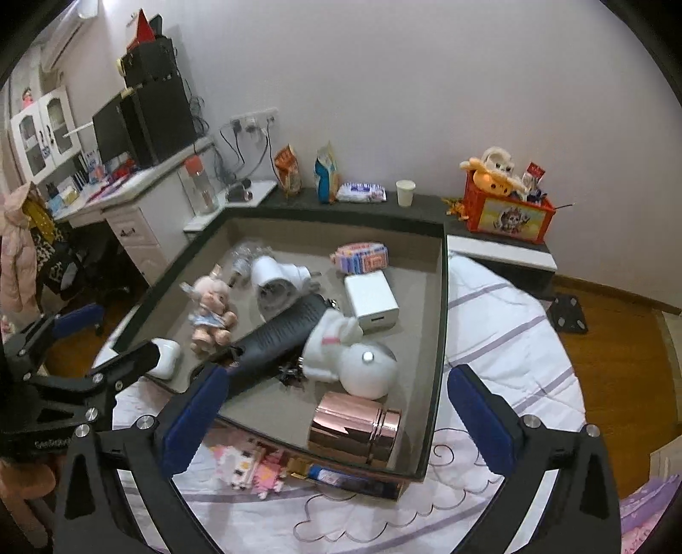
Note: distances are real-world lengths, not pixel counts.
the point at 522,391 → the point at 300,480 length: 200 mm
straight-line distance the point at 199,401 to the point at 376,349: 126 mm
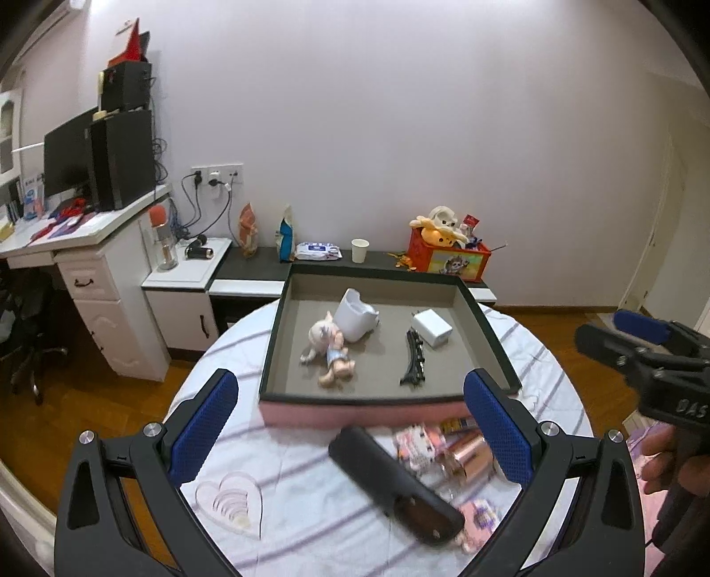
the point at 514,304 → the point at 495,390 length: 1910 mm
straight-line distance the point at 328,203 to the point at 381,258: 350 mm
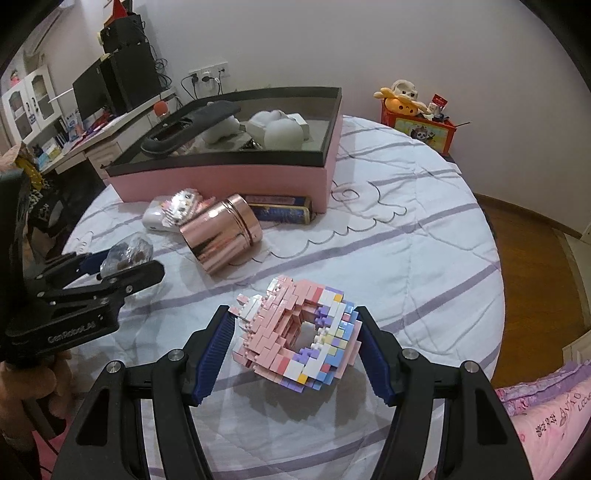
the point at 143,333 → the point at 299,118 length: 310 mm
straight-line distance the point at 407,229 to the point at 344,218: 57 mm
